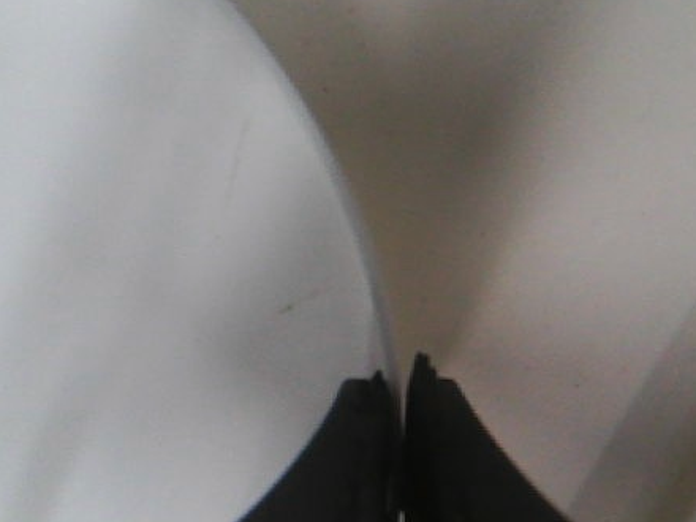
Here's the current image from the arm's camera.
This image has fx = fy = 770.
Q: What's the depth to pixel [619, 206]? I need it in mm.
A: 151 mm
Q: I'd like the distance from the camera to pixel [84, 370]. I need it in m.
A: 0.172 m
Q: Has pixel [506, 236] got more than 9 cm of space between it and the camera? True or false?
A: True
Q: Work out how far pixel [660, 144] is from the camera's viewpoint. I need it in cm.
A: 14.9 cm
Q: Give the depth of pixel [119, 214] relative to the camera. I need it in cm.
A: 16.8 cm
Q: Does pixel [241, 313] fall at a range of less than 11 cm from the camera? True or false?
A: False
